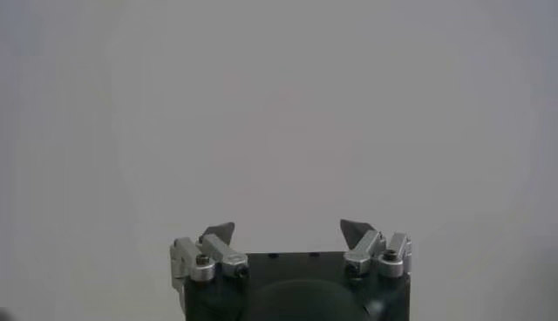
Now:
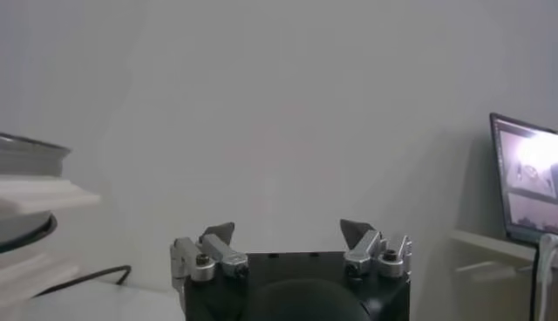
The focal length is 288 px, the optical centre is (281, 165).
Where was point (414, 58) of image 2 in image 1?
[484, 145]
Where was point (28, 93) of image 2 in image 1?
[40, 204]
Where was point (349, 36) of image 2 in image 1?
[399, 124]
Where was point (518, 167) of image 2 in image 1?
out of view
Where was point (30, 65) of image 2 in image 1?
[46, 174]
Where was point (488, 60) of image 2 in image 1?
out of view
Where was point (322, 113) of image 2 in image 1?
[369, 220]
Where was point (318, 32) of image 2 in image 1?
[362, 122]
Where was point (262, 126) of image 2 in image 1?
[295, 237]
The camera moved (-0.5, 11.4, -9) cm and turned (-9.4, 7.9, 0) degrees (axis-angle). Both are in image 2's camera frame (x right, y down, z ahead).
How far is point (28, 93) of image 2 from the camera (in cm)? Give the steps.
Same point in image 1: (40, 204)
Lens distortion: small
With the camera's turn undone = (40, 204) rotated by (9.4, -7.9, 0) degrees = (-34, 159)
Shift in y = 159 - 93 = 66 px
Pixels from centre = 159 - 165 = -6 px
Depth = (focal length * move down - pixels from centre * move ahead) / shift = (288 * 11.4 - (-6) * (-9)) / 66 = (3283.2 - 54) / 66 = 3229.2 / 66 = 48.9 cm
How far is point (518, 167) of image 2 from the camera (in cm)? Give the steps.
Same point in image 1: out of view, so can't triangulate
Estimated depth ≈ 58.5 cm
